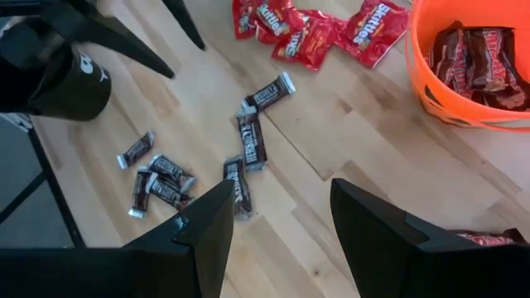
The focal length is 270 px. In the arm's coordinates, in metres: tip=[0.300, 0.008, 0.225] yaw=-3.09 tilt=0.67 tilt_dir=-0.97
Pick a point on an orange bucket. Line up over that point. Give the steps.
Orange bucket: pixel (471, 59)
Where the gripper would land: (347, 198)
Offset right in the image ≈ 0.130 m
Offset up in the image ≈ 0.133 m
Image right, in the arm's axes = (cos(yaw), sin(yaw)) = (cos(-3.09), sin(-3.09)) = (-0.999, -0.052)
Image up, in the arm's axes = (-sin(yaw), cos(yaw)) = (0.052, -0.999)
Move = offset right * image right + offset up * image up = 0.130 * (-0.999, -0.052) + 0.133 * (0.052, -0.999) = (-0.123, -0.140) m
New position = tip + move = (0.300, 0.008) + (-0.123, -0.140) = (0.177, -0.132) m
Length of the move = sqrt((-0.123)^2 + (-0.140)^2) = 0.186 m
Lined up already (within 0.02 m)? 0.186 >= 0.02, so no
